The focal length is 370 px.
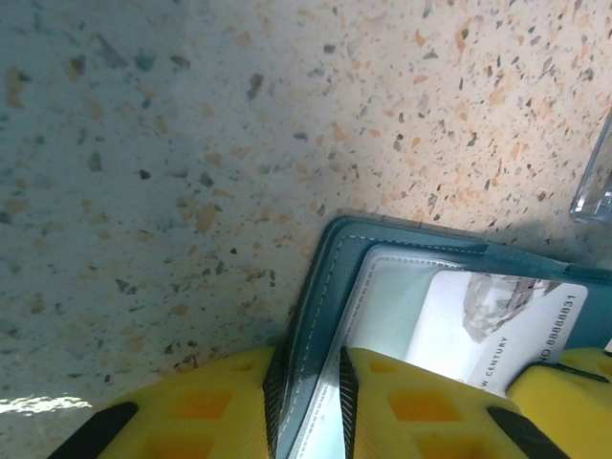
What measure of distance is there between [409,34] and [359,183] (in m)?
0.030

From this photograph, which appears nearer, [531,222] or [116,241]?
[116,241]

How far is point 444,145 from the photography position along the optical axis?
0.089 metres

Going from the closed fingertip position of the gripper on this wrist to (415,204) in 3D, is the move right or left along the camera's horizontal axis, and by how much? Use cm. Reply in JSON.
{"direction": "right", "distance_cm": 2.6}

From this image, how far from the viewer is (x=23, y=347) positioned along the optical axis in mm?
62

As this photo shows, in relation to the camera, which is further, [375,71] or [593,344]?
[593,344]

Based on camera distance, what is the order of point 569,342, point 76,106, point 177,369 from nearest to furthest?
point 76,106
point 177,369
point 569,342

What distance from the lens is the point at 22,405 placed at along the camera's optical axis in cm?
6.6

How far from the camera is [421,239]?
0.095 meters

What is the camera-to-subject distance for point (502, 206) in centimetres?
11.2

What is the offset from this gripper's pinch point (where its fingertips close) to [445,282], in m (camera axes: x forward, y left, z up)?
(0.004, -0.035, 0.020)

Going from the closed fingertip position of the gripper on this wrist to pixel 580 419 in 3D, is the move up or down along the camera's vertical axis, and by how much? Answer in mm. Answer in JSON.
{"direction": "down", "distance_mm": 20}

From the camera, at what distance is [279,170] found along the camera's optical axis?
7.1 centimetres

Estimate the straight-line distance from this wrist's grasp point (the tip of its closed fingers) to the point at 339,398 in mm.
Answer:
14

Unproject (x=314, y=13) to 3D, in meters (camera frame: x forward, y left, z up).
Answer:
(0.061, -0.001, 0.036)

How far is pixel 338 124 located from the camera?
0.238 feet

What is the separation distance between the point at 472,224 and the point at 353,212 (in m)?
0.045

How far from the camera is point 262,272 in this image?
0.079 m

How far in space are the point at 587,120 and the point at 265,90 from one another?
10.7 cm

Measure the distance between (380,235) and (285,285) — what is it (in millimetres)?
25

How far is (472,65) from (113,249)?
83 mm

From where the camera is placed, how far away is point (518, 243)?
0.126 metres

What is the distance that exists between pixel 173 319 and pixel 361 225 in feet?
0.146

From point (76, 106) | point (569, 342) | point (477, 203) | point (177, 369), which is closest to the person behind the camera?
point (76, 106)

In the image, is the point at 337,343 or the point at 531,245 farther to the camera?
the point at 531,245

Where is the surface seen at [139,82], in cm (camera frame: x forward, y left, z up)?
(5.4, 2.4, 2.1)

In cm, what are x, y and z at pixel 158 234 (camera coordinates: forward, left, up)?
(6.5, 2.6, -0.1)
